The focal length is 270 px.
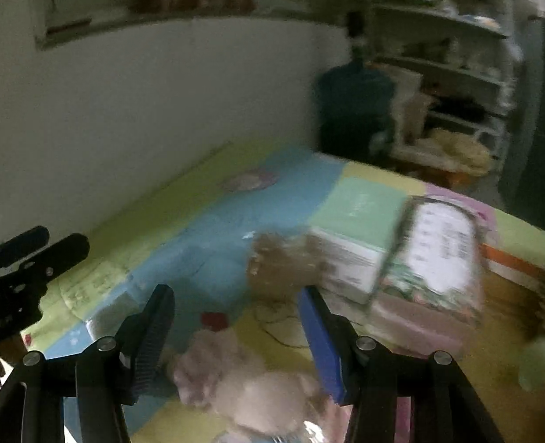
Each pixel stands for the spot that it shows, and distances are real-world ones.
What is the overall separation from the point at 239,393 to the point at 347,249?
0.123 meters

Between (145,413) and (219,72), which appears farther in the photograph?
(219,72)

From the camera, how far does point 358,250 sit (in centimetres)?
18.9

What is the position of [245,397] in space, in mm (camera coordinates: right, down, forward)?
(-12, 101, 132)

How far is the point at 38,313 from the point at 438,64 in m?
2.008

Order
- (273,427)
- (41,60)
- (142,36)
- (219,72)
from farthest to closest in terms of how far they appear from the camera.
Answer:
(219,72) > (142,36) > (41,60) > (273,427)

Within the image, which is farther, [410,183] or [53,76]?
[410,183]

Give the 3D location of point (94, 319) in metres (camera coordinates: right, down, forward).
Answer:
(-0.147, 0.084, 0.183)

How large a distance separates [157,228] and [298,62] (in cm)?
66.4

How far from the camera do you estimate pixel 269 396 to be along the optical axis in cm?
12.8

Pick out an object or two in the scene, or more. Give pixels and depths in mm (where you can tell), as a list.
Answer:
- orange-edged tray [531,271]
- floral tissue pack [439,262]: 172 mm
- mint-green tissue box [355,227]: 198 mm
- pale pink plush toy [245,385]: 139 mm
- crinkly clear bag [280,266]

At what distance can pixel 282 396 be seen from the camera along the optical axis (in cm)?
12.8

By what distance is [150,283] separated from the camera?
24.8 centimetres

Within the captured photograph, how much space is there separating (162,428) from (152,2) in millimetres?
540

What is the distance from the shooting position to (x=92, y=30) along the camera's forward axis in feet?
0.743

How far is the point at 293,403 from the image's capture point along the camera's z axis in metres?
0.127

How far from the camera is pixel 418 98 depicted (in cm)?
108.0

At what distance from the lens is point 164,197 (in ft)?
1.241
